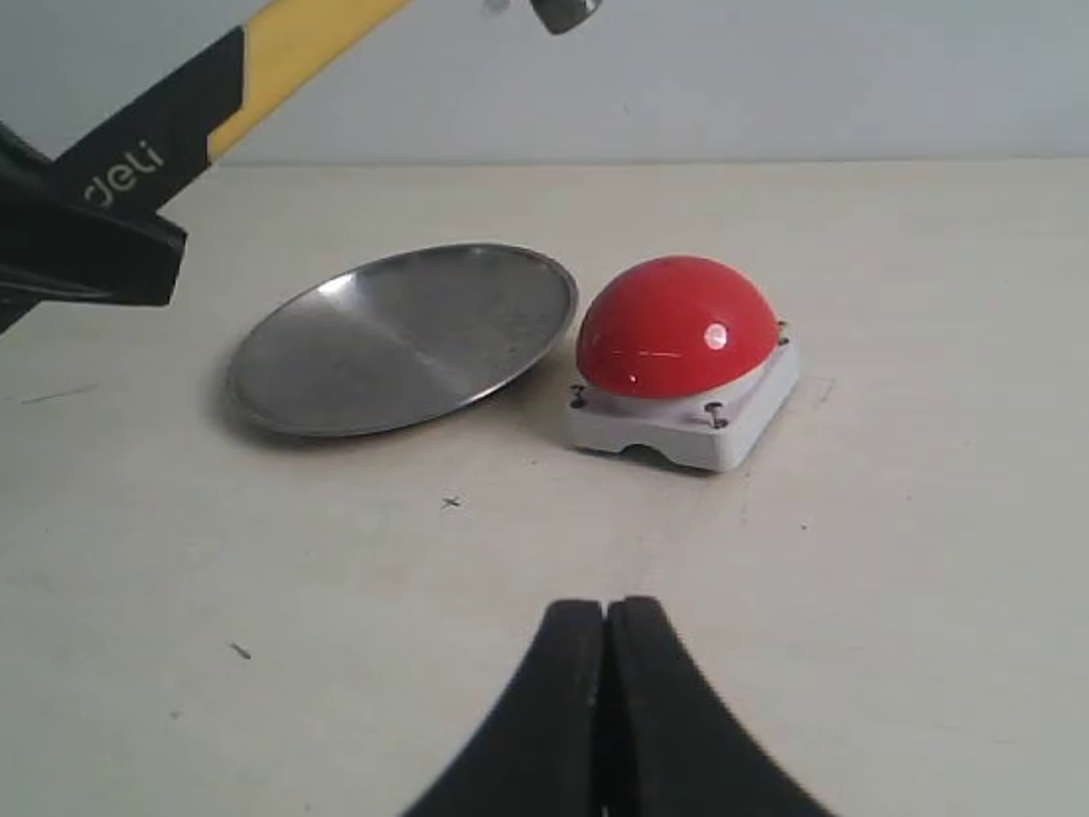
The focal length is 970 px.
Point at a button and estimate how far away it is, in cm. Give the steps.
Pixel: (675, 330)
Opposite edges: (577, 341), (795, 381)
Size in pixels = √((795 - 577)² + (381 - 341)²) = 222 px
Real size ≈ 10.3 cm
Depth = focal length × real size / size in pixels = 970 × 10.3 / 222 = 45.0 cm
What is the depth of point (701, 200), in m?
0.679
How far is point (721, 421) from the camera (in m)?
0.412
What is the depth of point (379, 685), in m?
0.362
